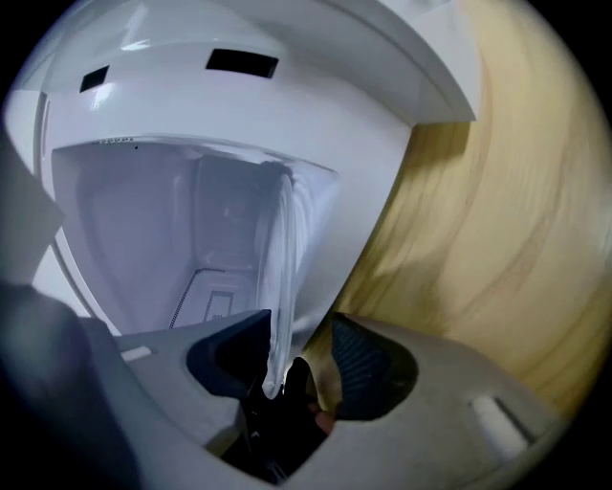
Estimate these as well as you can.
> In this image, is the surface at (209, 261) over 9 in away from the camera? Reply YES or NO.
YES
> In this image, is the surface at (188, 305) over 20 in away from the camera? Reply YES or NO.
NO
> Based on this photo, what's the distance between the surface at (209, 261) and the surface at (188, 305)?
4.7 in
